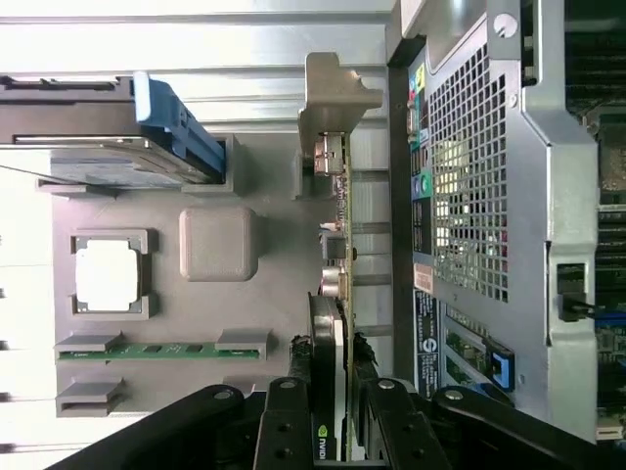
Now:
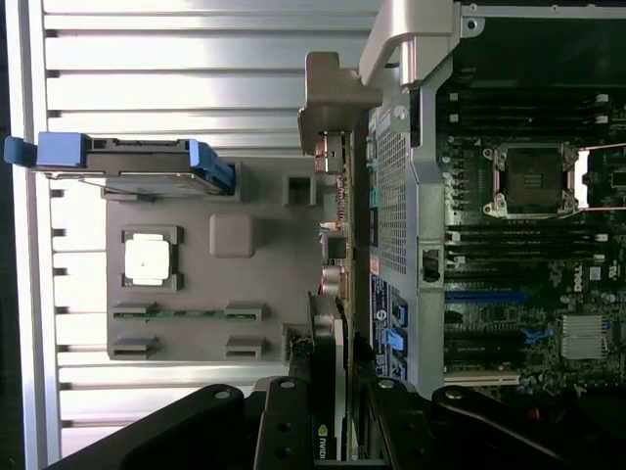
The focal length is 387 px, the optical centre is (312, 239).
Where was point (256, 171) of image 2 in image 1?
[256, 152]
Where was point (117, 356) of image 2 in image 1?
[67, 412]
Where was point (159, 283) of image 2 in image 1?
[125, 308]
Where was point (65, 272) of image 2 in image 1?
[2, 294]
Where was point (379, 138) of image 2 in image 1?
[432, 97]
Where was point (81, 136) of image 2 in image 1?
out of view
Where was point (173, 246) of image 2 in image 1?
[144, 256]
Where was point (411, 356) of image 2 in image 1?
hidden
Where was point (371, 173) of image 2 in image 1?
[415, 151]
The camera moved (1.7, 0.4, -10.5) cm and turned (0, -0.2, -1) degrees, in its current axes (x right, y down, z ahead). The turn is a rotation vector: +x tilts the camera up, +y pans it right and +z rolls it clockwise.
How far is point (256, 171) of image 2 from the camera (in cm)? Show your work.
In image 1: (256, 152)
Lens distortion: small
Corrected for the turn = (256, 152) rotated by (0, 0.2, 1) degrees = (259, 151)
Shift in y = 151 - 171 = -20 px
Pixels from centre = 151 - 239 = -88 px
Depth = (focal length · move down - pixels from centre · move ahead) / shift = (387 · 0.4 - (-88) · (-10.5)) / (-20) = (154.8 - 924) / (-20) = -769.2 / (-20) = 38.5 cm
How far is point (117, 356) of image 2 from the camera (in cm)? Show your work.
In image 1: (67, 412)
Lens distortion: small
Corrected for the turn = (67, 412) rotated by (0, 0.2, 1) degrees = (66, 407)
Shift in x = 66 - 117 = -51 px
Pixels from centre = 66 - 312 = -246 px
Depth = (focal length · move right - pixels from centre · move ahead) / shift = (387 · 1.7 - (-246) · (-10.5)) / (-51) = (657.9 - 2583) / (-51) = -1925.1 / (-51) = 37.7 cm
